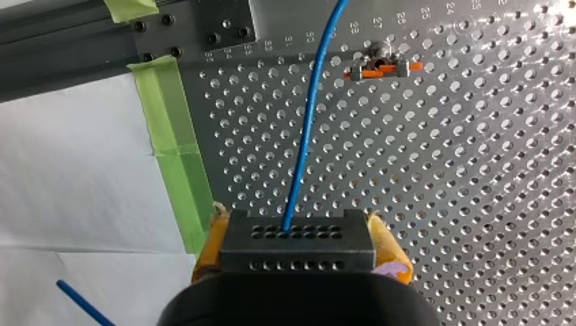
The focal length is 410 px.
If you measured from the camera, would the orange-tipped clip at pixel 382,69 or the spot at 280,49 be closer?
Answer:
It's the orange-tipped clip at pixel 382,69.
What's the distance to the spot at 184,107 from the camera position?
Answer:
41.7 cm from the camera.
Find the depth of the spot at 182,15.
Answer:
The depth is 38.5 cm.
